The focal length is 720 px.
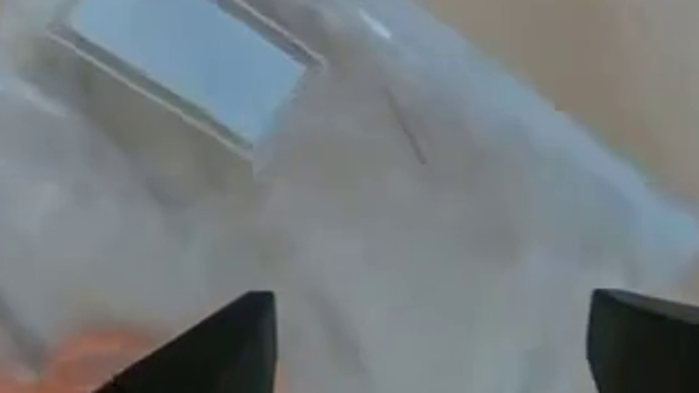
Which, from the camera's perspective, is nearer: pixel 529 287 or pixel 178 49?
pixel 178 49

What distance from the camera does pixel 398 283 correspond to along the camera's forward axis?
177mm

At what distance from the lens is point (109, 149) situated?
6.33 inches

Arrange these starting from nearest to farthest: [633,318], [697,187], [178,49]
[633,318] → [178,49] → [697,187]

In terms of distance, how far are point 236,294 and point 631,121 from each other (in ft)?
0.341

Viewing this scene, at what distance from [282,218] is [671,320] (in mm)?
99

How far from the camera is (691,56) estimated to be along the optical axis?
169 mm

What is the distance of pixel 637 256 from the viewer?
0.182 metres

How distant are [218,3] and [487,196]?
0.250 feet

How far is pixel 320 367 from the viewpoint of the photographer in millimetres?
181

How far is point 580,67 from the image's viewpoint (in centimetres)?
16.7

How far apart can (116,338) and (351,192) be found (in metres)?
0.067

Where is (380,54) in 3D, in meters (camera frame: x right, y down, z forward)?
(0.007, -0.032, 0.161)

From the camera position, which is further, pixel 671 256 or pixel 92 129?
pixel 671 256

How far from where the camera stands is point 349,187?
16.9 cm

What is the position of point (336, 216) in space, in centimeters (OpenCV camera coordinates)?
(-0.3, 0.5, 17.0)

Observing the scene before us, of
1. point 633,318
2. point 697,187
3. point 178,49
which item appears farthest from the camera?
point 697,187

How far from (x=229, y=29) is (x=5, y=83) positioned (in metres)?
0.049

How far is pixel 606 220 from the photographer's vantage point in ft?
0.584

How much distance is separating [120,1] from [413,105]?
2.66 inches

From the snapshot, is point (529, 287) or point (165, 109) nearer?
point (165, 109)

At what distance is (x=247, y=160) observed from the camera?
16.5cm

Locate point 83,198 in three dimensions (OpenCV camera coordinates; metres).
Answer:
(-0.060, 0.001, 0.163)
